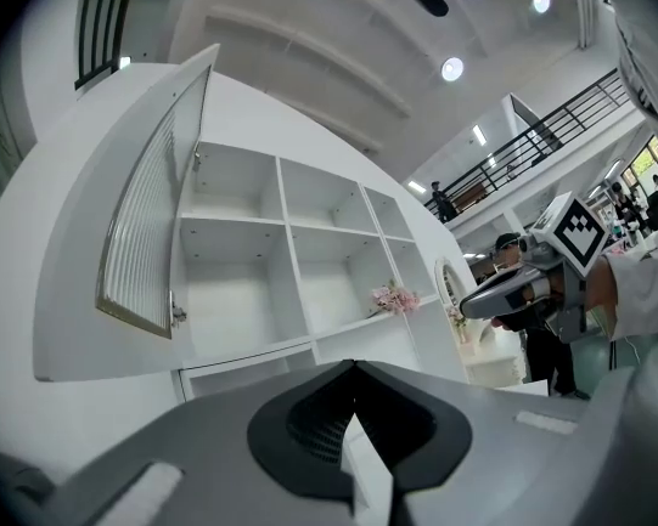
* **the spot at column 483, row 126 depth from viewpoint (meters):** 3.6
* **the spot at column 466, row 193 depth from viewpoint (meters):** 3.6
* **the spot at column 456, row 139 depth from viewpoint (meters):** 3.9
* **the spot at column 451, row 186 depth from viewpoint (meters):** 3.9
